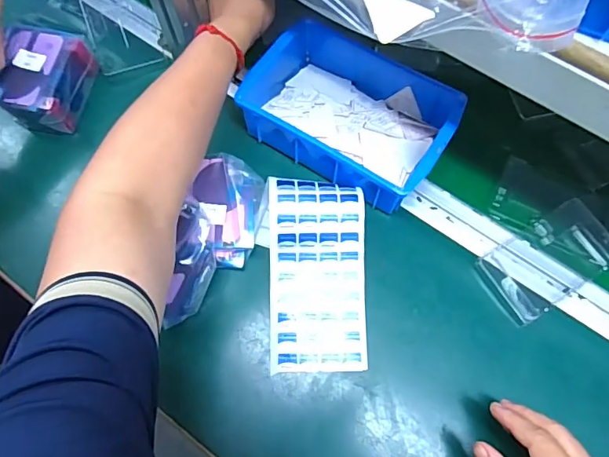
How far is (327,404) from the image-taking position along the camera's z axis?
1.393ft

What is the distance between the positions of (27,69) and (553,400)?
0.61 metres

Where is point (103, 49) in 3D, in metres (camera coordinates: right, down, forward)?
(-0.235, -0.208, 0.551)

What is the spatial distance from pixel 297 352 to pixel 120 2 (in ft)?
1.58

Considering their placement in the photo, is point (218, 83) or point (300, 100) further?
point (300, 100)

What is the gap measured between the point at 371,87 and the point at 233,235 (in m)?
0.23

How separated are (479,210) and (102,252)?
1.191ft

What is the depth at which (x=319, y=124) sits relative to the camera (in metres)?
0.50

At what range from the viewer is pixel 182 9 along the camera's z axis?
468 mm

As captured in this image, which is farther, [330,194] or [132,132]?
[330,194]

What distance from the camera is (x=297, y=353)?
17.33 inches

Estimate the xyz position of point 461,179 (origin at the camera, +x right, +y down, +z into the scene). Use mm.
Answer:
(168, -52, 503)

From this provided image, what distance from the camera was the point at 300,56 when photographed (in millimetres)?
538

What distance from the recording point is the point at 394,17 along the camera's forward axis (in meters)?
0.29

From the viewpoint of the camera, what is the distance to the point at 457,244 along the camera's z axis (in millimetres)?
476

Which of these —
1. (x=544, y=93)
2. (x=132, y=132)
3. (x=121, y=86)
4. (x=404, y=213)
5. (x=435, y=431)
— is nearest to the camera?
(x=544, y=93)

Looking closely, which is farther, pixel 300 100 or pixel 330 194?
pixel 300 100

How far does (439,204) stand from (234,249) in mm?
220

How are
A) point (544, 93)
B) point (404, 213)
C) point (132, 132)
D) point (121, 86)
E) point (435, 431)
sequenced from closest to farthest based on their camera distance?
point (544, 93) → point (132, 132) → point (435, 431) → point (404, 213) → point (121, 86)

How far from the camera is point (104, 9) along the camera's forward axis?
58.1cm

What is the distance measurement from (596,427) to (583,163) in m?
0.26

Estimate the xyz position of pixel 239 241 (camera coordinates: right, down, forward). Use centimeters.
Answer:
(-6.3, 1.3, 46.2)

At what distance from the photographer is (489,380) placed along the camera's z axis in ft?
1.43
